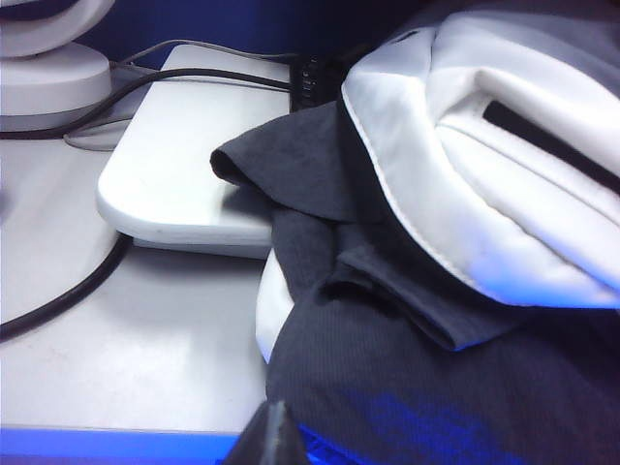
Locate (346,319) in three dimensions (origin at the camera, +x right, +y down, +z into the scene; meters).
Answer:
(0.012, 0.037, 0.191)

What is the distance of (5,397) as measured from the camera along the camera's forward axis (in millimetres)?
228

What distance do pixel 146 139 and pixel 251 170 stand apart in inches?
5.65

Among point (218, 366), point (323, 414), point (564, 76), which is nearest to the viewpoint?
point (323, 414)

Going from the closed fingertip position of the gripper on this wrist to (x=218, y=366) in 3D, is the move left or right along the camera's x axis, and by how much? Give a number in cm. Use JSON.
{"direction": "left", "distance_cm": 5.2}

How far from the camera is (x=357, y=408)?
0.560ft

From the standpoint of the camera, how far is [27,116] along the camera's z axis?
1.498ft

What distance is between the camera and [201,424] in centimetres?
23.8

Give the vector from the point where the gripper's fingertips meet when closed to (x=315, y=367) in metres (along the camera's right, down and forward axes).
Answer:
(0.008, 0.016, 0.082)

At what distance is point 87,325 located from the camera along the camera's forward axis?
0.28 metres

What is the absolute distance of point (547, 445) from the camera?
0.17 metres

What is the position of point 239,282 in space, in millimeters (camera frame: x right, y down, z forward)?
(-60, 37, 333)

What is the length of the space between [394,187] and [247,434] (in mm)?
129

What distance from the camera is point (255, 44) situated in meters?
0.69

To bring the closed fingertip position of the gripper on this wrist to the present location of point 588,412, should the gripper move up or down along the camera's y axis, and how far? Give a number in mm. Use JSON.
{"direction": "down", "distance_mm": 33}

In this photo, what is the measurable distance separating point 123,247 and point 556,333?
0.952 ft

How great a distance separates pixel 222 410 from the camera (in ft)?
0.81

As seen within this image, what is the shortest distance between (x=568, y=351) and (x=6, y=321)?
30.4 centimetres

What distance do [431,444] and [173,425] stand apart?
138 mm

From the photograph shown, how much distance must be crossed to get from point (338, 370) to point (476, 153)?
101 millimetres

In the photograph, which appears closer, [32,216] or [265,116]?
[32,216]

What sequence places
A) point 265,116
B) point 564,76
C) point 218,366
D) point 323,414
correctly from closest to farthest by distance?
1. point 323,414
2. point 564,76
3. point 218,366
4. point 265,116

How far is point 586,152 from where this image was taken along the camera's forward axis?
6.87 inches

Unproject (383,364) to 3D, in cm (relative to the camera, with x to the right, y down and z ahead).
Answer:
(2.5, 5.1, 17.3)

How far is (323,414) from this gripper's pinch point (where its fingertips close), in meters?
0.08

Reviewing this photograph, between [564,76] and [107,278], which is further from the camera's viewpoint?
[107,278]

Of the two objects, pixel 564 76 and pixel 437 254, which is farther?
pixel 564 76
